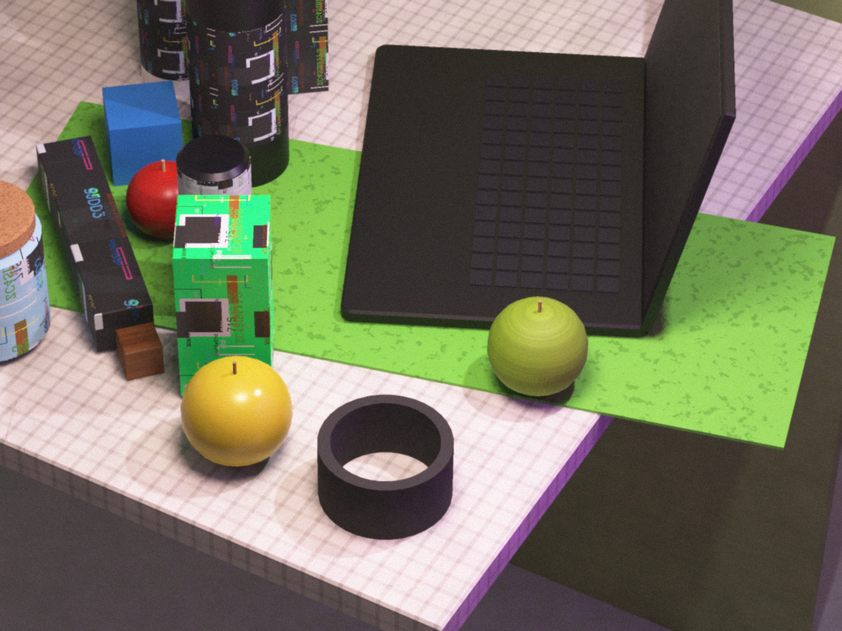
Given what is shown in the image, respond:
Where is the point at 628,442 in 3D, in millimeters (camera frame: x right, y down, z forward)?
(213, 131, 2781)

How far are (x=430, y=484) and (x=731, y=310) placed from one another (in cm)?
32.1

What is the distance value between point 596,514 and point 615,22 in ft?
2.431

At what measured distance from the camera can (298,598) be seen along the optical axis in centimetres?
295.0

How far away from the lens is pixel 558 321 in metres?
1.907

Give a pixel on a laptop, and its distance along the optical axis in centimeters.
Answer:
(537, 176), 211.1 centimeters

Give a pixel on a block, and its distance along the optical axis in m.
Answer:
(139, 351), 1.938 m

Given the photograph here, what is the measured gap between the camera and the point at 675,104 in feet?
6.691

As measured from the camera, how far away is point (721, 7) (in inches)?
76.52

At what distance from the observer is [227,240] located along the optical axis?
6.119 ft

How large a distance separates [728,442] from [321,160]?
72.8cm

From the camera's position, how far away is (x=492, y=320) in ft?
6.522

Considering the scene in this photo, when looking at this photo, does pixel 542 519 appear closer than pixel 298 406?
No

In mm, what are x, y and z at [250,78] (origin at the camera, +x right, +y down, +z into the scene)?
(-129, -180, 2046)

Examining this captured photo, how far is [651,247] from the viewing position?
2.008 meters

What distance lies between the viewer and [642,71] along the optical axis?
2.216 meters

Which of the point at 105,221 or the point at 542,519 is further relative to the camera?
the point at 542,519

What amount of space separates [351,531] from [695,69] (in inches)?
17.22
